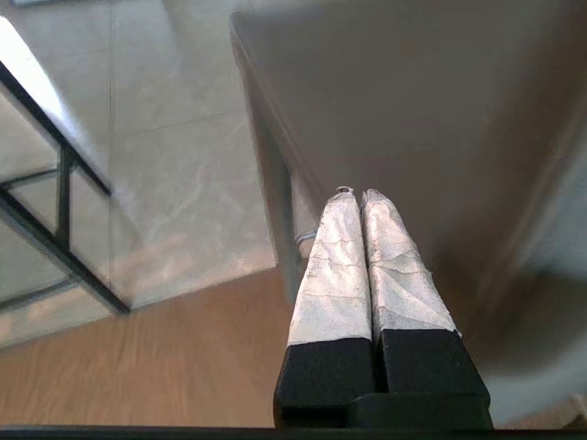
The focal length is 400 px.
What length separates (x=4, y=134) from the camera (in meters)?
1.257

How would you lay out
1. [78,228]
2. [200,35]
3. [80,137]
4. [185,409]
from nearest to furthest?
[185,409]
[78,228]
[80,137]
[200,35]

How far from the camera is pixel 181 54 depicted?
1562 millimetres

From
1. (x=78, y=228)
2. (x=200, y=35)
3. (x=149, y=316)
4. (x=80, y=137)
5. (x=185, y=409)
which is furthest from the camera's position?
(x=200, y=35)

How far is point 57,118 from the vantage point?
1.309 m

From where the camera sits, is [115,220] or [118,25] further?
[118,25]

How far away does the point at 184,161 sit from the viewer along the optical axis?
1.152 metres

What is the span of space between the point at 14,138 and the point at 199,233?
715 millimetres

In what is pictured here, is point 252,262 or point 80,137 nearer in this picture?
point 252,262

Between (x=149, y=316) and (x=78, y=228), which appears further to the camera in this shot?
(x=78, y=228)

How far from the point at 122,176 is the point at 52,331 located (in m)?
0.451

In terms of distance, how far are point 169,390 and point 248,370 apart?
0.146 metres

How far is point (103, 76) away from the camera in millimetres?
1464

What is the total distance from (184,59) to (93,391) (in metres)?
1.213

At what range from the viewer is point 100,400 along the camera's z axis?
73.3 cm

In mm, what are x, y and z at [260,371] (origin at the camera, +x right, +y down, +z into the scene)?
(-62, 288, 753)

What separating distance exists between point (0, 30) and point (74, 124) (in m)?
0.839

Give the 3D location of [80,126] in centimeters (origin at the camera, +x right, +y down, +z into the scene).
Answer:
(-65.4, -28.8, 127.2)

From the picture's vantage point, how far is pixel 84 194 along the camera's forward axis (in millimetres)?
1080

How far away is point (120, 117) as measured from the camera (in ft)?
4.253

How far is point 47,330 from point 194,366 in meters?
0.316

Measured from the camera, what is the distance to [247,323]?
2.681ft

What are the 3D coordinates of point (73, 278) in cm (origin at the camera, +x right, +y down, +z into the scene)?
(-40.2, 10.8, 75.6)
